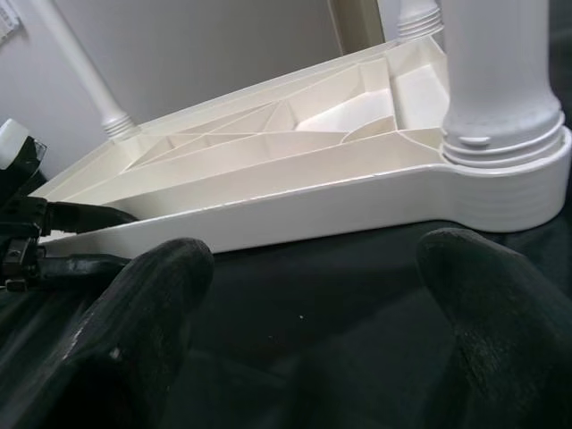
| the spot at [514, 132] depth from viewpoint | 14 cm |
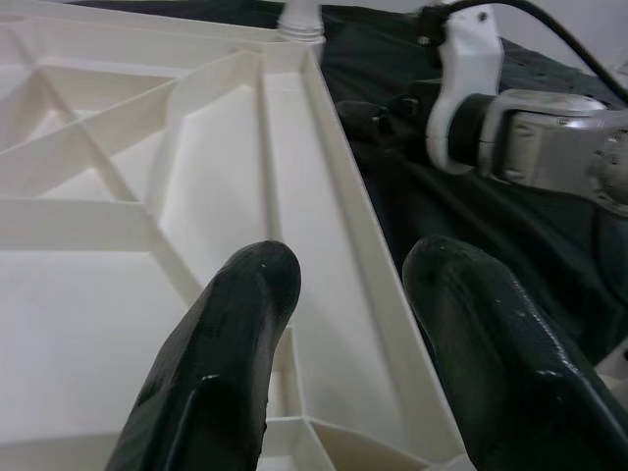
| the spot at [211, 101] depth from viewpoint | 27 cm |
